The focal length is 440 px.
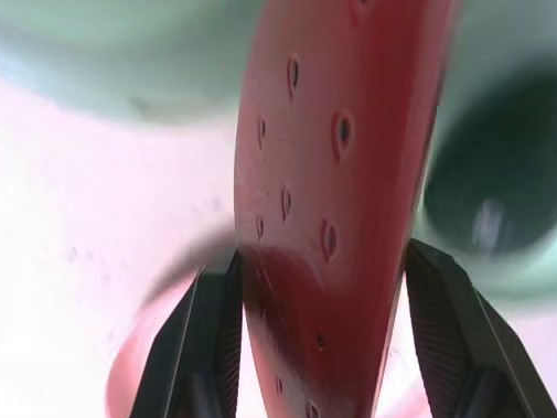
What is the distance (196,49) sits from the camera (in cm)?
17.3

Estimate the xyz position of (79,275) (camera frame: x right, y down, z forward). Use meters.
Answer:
(-0.101, 0.034, 0.222)

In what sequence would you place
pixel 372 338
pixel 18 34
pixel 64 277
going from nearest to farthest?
pixel 372 338 → pixel 18 34 → pixel 64 277

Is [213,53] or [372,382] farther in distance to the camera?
[213,53]

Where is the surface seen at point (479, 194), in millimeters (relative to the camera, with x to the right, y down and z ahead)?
(84, -6, 180)

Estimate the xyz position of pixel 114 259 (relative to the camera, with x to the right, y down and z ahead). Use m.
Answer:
(-0.082, 0.026, 0.219)

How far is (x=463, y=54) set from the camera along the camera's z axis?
0.178 m

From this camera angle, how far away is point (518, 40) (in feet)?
0.579

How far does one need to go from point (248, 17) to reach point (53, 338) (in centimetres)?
19.8

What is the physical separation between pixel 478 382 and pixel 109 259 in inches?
7.31

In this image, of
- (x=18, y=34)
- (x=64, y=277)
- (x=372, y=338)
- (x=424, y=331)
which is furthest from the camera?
(x=64, y=277)

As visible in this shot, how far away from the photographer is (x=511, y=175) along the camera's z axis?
0.173 metres

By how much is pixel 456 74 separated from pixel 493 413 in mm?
143

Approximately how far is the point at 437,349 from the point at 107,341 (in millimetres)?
204

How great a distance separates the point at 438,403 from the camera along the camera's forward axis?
0.094m

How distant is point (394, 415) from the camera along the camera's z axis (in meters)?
0.279

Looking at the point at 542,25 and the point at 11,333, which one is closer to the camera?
the point at 542,25

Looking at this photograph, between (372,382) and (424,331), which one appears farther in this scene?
(424,331)

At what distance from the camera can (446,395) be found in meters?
0.090

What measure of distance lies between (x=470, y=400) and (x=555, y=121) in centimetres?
13.3

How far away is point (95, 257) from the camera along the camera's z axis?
217 mm

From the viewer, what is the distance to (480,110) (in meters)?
0.182

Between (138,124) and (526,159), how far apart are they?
0.159m
